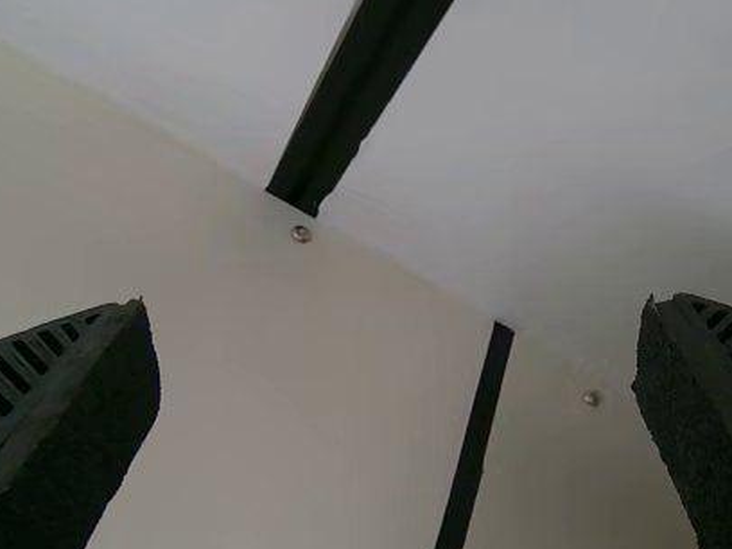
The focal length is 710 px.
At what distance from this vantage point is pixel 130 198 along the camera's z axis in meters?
0.464

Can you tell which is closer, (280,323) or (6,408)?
(6,408)

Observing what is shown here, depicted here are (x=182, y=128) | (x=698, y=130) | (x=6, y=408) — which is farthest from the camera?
(x=182, y=128)

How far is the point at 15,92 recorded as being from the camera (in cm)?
46.8

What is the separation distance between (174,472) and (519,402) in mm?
243

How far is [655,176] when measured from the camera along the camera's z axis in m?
0.390

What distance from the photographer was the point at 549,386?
52.5cm

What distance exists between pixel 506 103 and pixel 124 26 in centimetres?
23.5

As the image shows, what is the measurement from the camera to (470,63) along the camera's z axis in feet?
1.231

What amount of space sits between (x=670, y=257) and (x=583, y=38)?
16.4 cm

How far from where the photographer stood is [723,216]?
15.53 inches

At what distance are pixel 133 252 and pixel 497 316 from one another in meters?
0.259

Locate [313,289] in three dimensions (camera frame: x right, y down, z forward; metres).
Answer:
(-0.034, 0.010, 0.484)

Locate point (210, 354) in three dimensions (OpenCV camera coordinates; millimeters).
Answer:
(-91, 48, 435)

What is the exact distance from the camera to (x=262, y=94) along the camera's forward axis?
444mm

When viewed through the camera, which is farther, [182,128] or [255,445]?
[182,128]

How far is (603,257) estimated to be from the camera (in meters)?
0.452

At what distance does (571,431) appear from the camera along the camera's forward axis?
51.4 cm

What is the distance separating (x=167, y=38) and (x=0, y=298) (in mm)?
176

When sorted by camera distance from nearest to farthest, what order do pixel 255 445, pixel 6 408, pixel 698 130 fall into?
pixel 6 408, pixel 698 130, pixel 255 445

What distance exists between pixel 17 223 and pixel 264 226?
146 mm

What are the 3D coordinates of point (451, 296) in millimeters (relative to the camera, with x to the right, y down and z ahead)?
(65, 17, 528)
